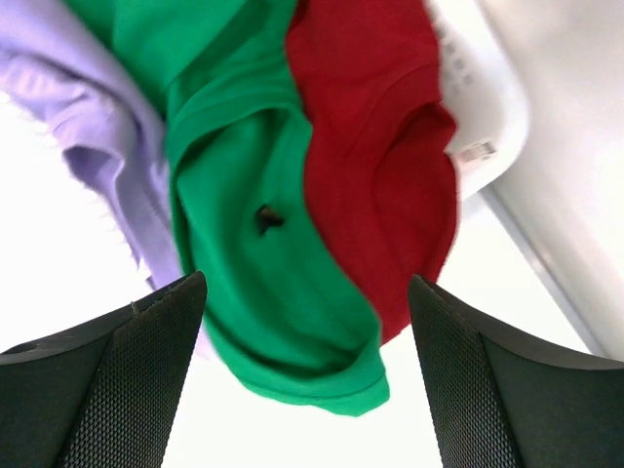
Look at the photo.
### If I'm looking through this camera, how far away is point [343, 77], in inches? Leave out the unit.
8.5

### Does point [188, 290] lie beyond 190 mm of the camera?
Nope.

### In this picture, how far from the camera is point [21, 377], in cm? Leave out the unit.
6.0

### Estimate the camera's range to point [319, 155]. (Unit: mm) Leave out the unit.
212

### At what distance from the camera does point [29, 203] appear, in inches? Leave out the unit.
13.0

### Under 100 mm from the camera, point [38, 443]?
Yep.

